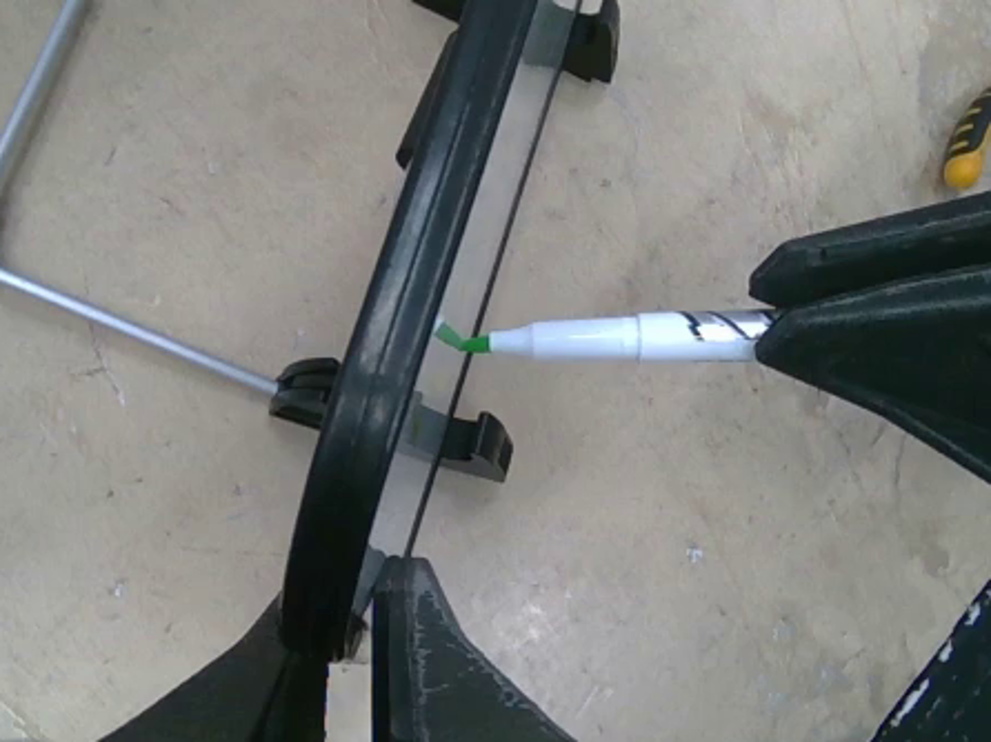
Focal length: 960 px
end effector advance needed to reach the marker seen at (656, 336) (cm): 5.5
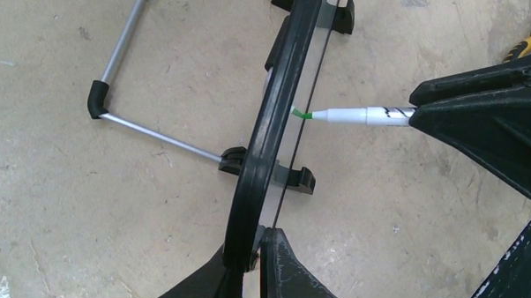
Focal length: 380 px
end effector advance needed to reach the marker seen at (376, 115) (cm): 7.1
